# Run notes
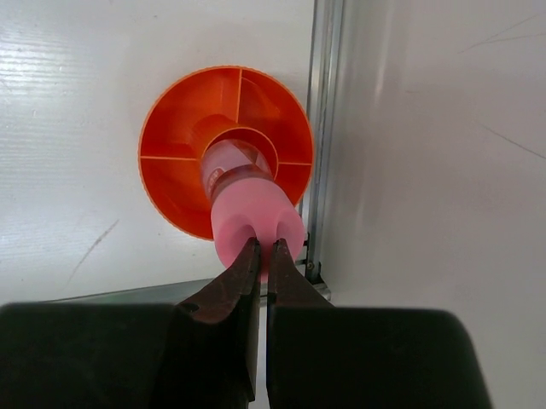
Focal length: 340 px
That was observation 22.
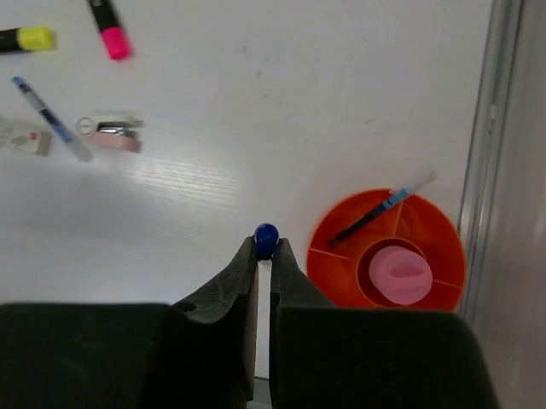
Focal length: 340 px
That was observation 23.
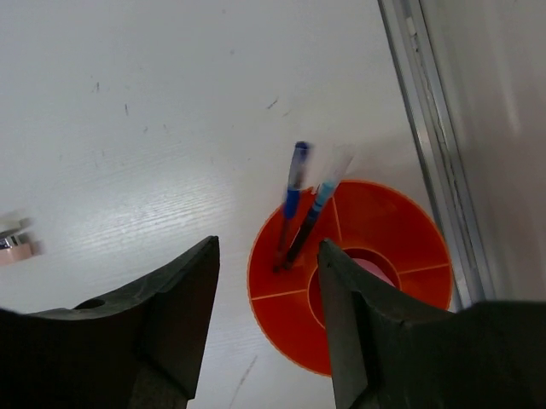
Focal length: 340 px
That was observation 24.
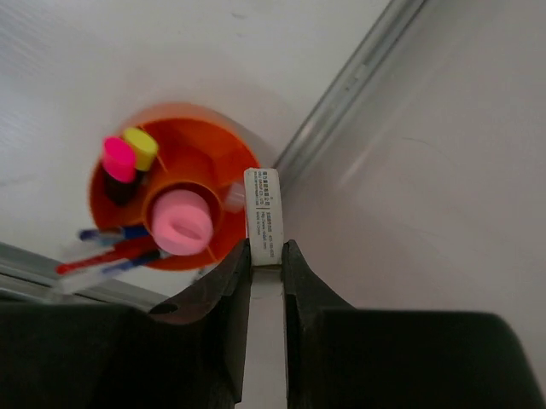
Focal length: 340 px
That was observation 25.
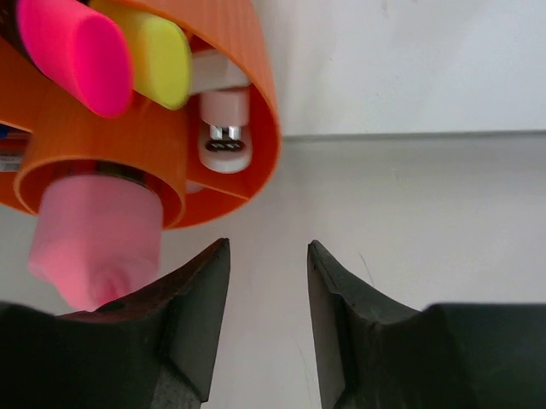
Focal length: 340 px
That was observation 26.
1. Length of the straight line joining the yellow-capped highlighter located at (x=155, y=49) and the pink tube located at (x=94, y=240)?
6.1 cm
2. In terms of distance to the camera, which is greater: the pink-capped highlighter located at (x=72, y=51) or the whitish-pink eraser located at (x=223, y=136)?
the whitish-pink eraser
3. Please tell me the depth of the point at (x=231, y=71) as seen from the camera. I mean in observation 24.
32.9 cm
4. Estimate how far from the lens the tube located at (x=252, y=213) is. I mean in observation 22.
15.1 cm
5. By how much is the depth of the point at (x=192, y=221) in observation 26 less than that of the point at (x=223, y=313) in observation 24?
14.6 cm
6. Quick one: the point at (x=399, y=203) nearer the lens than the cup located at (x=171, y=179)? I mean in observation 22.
nope
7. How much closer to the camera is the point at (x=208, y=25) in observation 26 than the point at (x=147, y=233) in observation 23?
31.2 cm
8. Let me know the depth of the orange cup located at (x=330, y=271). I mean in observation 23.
32.2 cm
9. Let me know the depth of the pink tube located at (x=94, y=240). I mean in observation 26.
10.5 cm
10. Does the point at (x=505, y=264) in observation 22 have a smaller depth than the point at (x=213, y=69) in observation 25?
yep
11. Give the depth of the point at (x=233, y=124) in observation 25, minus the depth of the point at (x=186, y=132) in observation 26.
21.1 cm
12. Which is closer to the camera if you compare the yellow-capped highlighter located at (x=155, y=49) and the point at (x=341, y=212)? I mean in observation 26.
the yellow-capped highlighter located at (x=155, y=49)
